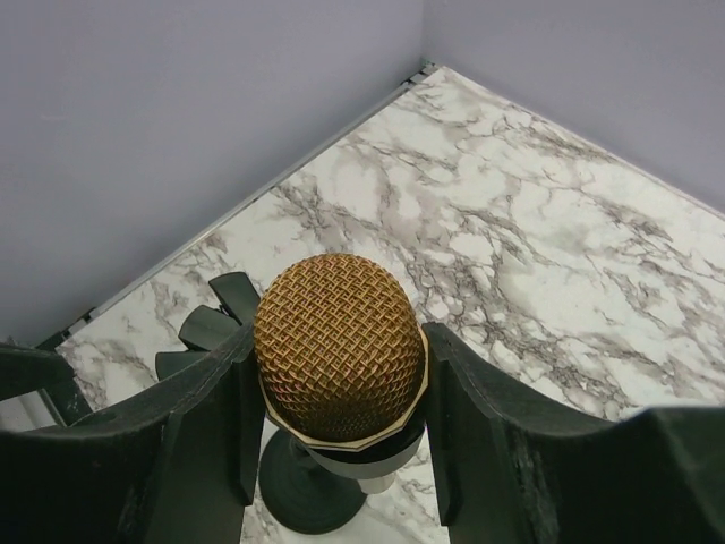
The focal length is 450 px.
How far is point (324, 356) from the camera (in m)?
0.104
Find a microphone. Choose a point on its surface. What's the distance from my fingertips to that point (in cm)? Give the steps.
Where the fingertips would meet: at (347, 333), depth ≈ 14.9 cm
Microphone: at (341, 345), depth ≈ 10.4 cm
Forward = object depth − fingertip depth = 10.4 − 14.9 = -4.5 cm
Right of the fingertips ≈ 0.0 cm
Down from the fingertips ≈ -0.3 cm
Distance = √(forward² + right² + down²) = √((-4.5)² + 0.0² + (-0.3)²) = 4.5 cm
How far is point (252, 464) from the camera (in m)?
0.119
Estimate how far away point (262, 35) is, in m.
0.530
